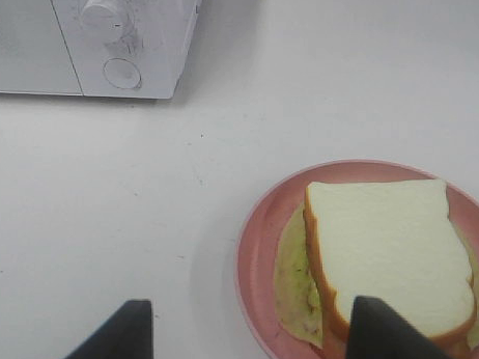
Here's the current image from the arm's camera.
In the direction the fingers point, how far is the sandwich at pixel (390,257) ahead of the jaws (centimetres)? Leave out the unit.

21.3

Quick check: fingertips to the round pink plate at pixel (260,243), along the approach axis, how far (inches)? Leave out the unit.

10.8

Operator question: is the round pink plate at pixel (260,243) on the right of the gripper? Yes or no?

Yes.

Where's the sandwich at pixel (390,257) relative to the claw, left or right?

right

